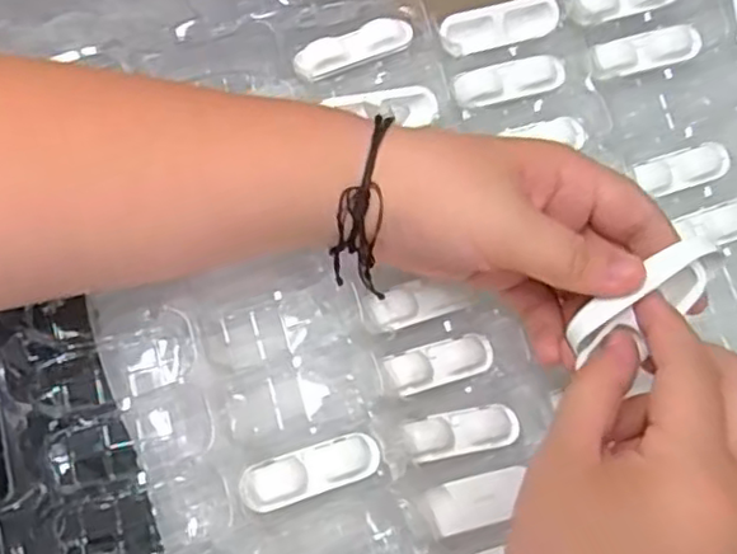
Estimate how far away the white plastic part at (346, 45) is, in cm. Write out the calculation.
Endpoints: (294, 68), (412, 26)
Real span ≈ 6.4 cm
Span in pixels = √((412 - 294)² + (68 - 26)²) = 125 px
Focal length ≈ 780 px
Distance = focal length · real span / span in pixels = 780 · 6.4 / 125 = 39.9 cm
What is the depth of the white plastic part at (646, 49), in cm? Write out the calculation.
Endpoints: (591, 65), (701, 38)
Real span ≈ 6.0 cm
Span in pixels = √((701 - 591)² + (65 - 38)²) = 113 px
Distance = focal length · real span / span in pixels = 780 · 6.0 / 113 = 41.4 cm
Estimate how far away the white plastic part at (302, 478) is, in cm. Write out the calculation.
Endpoints: (240, 496), (380, 448)
Real span ≈ 6.5 cm
Span in pixels = √((380 - 240)² + (496 - 448)²) = 148 px
Distance = focal length · real span / span in pixels = 780 · 6.5 / 148 = 34.3 cm
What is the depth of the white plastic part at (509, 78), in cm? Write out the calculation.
Endpoints: (454, 94), (564, 68)
Real span ≈ 6.0 cm
Span in pixels = √((564 - 454)² + (94 - 68)²) = 113 px
Distance = focal length · real span / span in pixels = 780 · 6.0 / 113 = 41.4 cm
